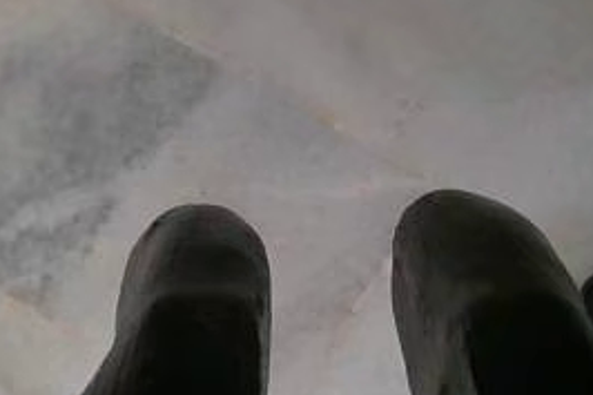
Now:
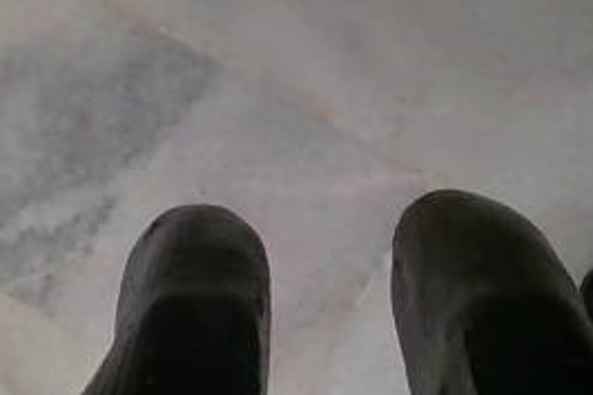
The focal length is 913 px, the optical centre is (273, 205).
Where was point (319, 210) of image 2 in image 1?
[320, 214]
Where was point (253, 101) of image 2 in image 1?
[254, 103]
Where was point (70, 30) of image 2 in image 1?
[72, 29]
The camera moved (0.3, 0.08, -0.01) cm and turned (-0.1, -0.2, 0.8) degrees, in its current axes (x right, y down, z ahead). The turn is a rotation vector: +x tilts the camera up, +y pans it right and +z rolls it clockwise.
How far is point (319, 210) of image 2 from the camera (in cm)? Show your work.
Match in image 1: (320, 214)
Lens distortion: small
With the camera's turn undone = (320, 214) rotated by (0.1, 0.2, -0.8) degrees = (323, 212)
Disparity in x = 323 - 319 = 4 px, too small to triangulate
Estimated depth: about 67.5 cm
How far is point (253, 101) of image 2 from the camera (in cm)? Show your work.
Match in image 1: (254, 103)
Lens distortion: small
With the camera's turn undone = (254, 103) rotated by (0.1, 0.2, -0.8) degrees = (256, 102)
Disparity in x = 256 - 253 = 3 px, too small to triangulate
Estimated depth: about 68.0 cm
